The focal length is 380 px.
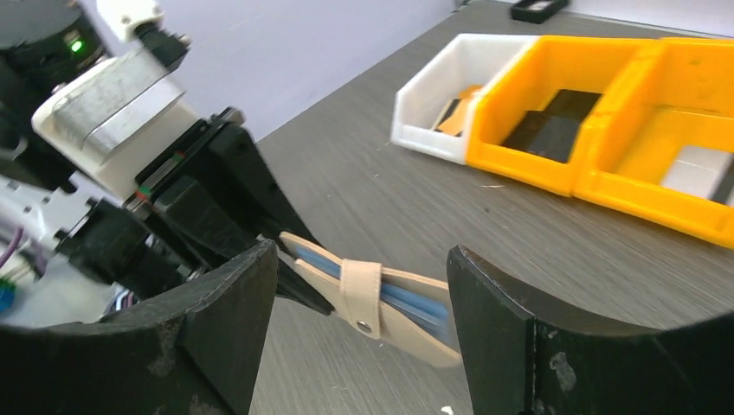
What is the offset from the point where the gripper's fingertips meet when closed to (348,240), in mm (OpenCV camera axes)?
(-22, 22, 307)

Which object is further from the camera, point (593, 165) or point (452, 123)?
point (452, 123)

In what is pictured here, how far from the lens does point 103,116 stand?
149mm

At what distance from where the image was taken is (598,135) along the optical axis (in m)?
0.32

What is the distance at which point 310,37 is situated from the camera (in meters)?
0.73

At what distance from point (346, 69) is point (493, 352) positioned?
30.92 inches

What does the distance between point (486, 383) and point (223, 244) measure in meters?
0.15

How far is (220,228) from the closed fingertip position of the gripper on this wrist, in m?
0.09

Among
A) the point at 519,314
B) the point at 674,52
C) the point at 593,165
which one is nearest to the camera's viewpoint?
the point at 519,314

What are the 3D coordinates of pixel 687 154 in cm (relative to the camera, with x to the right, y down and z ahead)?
(30.6, -5.2, 35.5)

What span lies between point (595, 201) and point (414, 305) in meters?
0.23

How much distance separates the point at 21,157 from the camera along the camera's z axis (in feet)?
0.77

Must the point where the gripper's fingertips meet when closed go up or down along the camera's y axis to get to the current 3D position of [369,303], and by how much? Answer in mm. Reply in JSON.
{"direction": "down", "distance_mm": 34}

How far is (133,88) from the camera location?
15.0 centimetres

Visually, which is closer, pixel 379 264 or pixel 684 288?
pixel 379 264

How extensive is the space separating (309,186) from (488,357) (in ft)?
1.58

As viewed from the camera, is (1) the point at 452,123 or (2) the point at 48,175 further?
(1) the point at 452,123

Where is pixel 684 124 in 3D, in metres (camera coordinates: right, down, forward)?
(0.321, -0.085, 0.377)

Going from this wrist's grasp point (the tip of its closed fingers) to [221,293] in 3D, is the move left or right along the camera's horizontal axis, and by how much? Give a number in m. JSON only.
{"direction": "left", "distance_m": 0.034}

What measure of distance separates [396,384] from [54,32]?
1.077 ft

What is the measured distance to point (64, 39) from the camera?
0.18 metres

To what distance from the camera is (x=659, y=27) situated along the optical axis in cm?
50.5

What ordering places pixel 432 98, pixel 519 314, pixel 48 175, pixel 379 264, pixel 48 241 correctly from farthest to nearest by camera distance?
pixel 432 98
pixel 48 241
pixel 48 175
pixel 379 264
pixel 519 314

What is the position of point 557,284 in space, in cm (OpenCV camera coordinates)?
(16.6, 6.6, 32.7)

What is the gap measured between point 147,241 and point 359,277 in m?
0.45

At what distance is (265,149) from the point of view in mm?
689

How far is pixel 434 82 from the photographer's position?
50.8 centimetres
